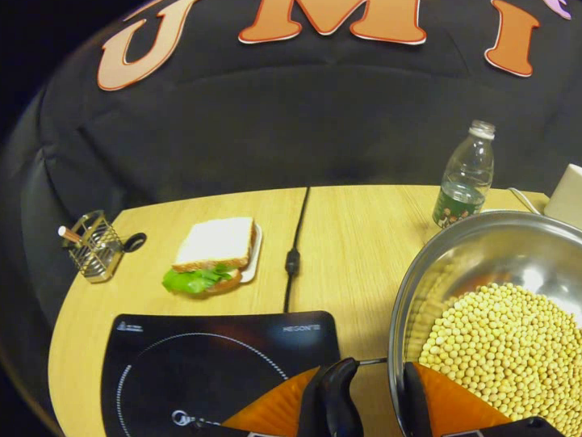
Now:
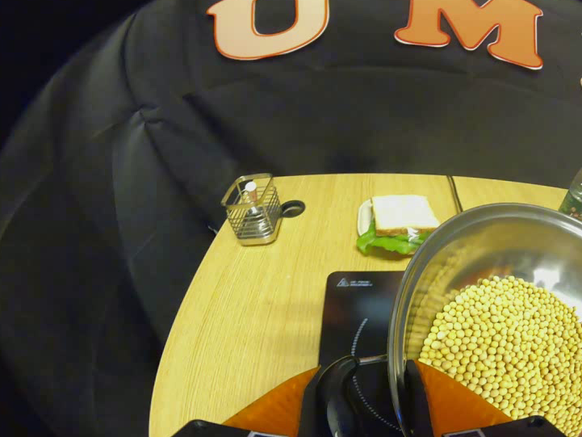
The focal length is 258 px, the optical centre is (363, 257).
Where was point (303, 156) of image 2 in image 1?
[169, 180]
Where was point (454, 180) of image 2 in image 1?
[312, 192]
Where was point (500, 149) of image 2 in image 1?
[379, 149]
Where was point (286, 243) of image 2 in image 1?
[121, 279]
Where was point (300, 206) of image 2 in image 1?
[143, 238]
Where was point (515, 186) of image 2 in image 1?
[399, 191]
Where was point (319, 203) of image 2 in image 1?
[161, 234]
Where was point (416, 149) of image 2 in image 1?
[275, 161]
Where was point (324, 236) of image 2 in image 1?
[149, 271]
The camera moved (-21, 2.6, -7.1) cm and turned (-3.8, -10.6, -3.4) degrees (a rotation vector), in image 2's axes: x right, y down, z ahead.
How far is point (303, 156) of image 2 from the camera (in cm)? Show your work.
Match in image 1: (169, 180)
Lens distortion: too large to triangulate
Depth ~ 60.4 cm
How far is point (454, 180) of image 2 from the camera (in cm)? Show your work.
Match in image 1: (312, 192)
Lens distortion: too large to triangulate
Depth ~ 55.7 cm
